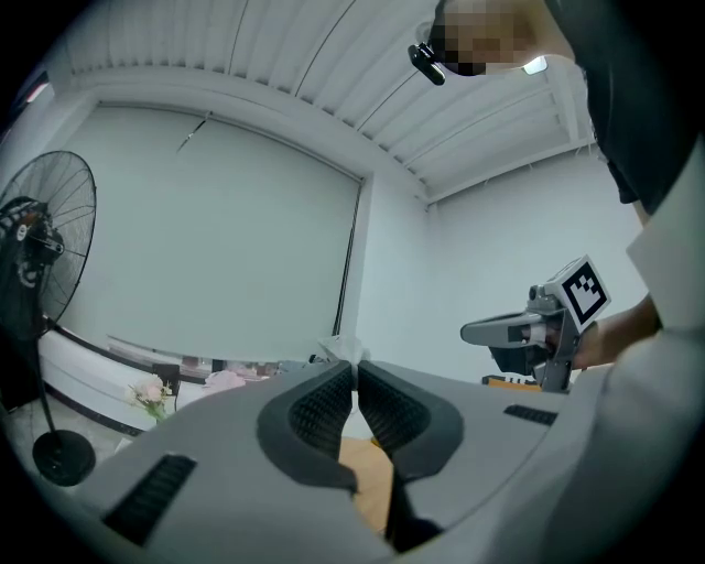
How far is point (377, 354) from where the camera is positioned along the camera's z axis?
1.272m

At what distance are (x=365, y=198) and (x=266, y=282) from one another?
3.846 feet

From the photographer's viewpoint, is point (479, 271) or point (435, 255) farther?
point (435, 255)

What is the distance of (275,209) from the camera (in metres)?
1.143

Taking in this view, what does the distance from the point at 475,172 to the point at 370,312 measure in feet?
6.328

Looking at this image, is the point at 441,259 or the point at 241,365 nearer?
the point at 241,365

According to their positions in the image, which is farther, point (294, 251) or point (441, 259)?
point (441, 259)

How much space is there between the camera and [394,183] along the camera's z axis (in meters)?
1.642

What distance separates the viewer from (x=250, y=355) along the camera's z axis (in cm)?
96.9

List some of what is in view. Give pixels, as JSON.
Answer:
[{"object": "tea bag", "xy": [344, 349]}]

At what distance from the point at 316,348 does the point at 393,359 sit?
67.7 cm

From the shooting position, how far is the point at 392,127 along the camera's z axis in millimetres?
1252

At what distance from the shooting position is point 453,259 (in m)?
1.645

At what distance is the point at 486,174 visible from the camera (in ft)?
4.354

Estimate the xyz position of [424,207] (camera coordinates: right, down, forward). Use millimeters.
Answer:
(897, -916, 1901)

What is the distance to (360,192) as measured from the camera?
5.281 ft

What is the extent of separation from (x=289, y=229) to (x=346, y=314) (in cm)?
79.8

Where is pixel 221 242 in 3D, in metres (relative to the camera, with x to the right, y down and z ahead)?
(-0.869, -0.248, 0.921)
